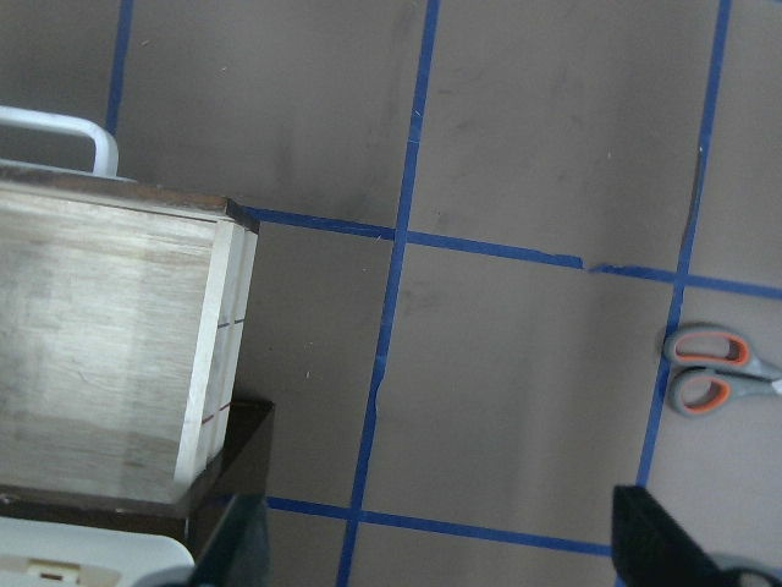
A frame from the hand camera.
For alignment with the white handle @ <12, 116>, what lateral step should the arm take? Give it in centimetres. 22.1 cm to the left
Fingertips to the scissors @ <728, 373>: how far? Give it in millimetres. approximately 417 mm
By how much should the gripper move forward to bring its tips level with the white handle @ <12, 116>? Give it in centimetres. approximately 16.1 cm
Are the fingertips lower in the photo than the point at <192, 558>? no
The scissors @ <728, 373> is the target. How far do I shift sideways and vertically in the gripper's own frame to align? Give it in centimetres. 26.8 cm to the right, 4.1 cm down
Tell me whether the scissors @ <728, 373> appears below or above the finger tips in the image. above
